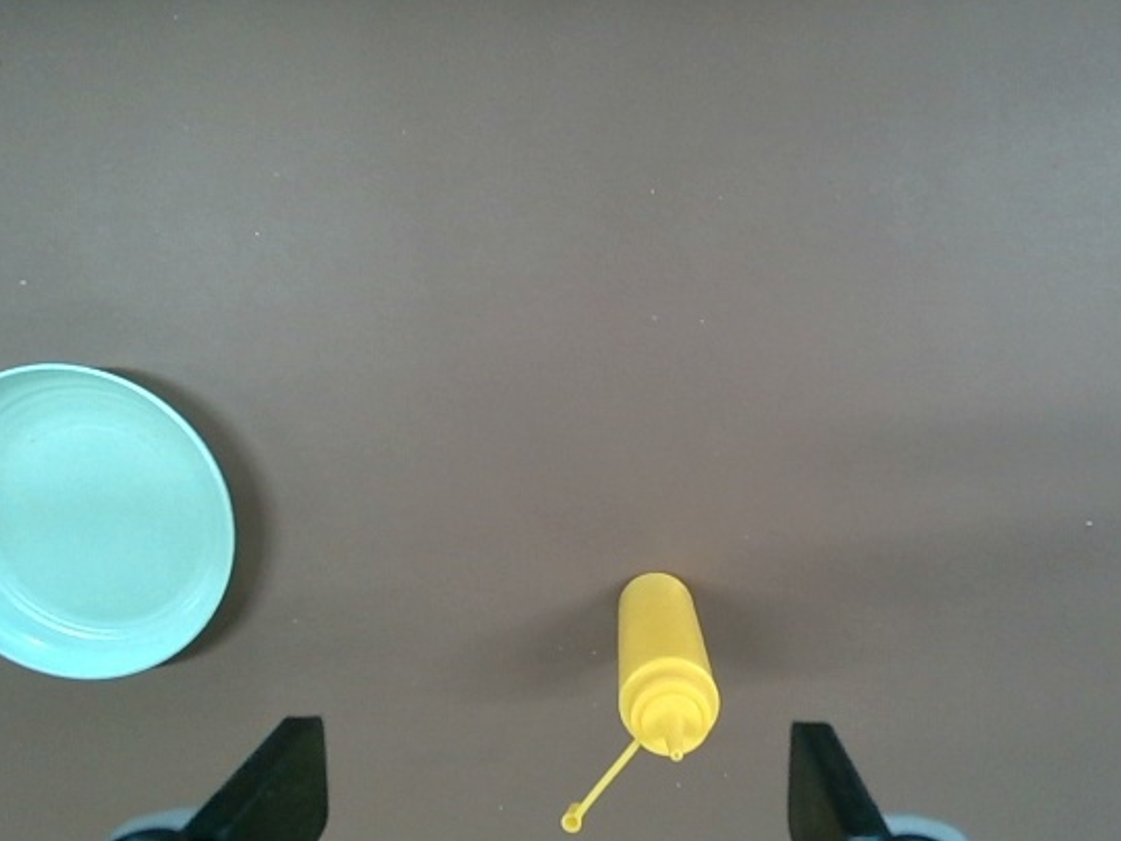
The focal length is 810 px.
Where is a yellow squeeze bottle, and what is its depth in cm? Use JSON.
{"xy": [665, 682], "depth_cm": 37.7}
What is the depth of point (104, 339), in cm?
49.0
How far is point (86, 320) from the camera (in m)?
0.488
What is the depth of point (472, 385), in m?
0.493
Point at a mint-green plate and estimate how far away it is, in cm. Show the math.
Position in the image: (88, 497)
Edge pixels: (91, 370), (91, 677)
Apparent size = 677 - 370 = 307 px
Actual size ≈ 19.6 cm
Depth = focal length × actual size / apparent size = 810 × 19.6 / 307 = 51.7 cm
